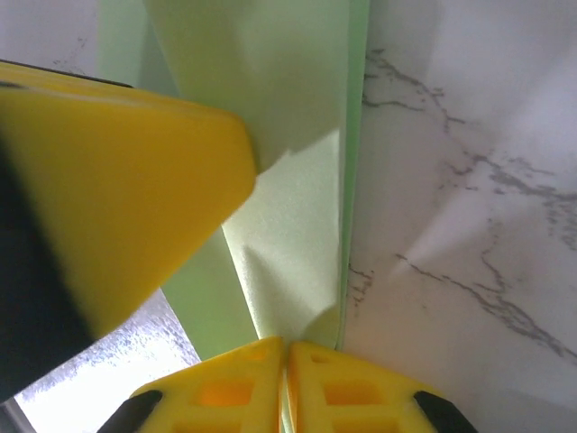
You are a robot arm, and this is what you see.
> please estimate depth for the surface at (301, 137)
[cm] Return JSON.
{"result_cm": 7.6}
> i need the depth for the surface at (367, 172)
[cm] Return JSON.
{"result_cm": 7.3}
> I'd like to know the distance between the surface at (508, 385) and the surface at (245, 366). [cm] Return JSON.
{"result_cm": 5.0}
> Give me the difference in range between the surface at (79, 397) and the surface at (508, 385), the first being farther. [cm] Return JSON.
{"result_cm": 12.3}
> For this image, determine the depth of the surface at (435, 180). [cm] Return JSON.
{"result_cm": 6.5}
